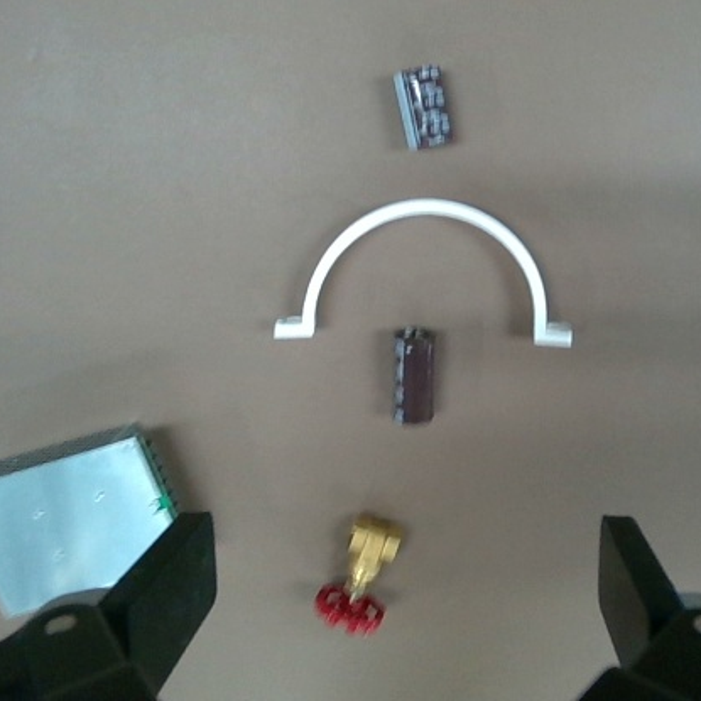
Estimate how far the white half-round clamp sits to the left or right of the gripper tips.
I'd say 7.8 centimetres to the right.
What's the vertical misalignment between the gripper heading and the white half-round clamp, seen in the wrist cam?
I'd say 1.7 centimetres up.
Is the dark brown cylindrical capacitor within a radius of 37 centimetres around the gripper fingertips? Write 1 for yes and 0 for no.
1
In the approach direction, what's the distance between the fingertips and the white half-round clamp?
27.8 centimetres or so.
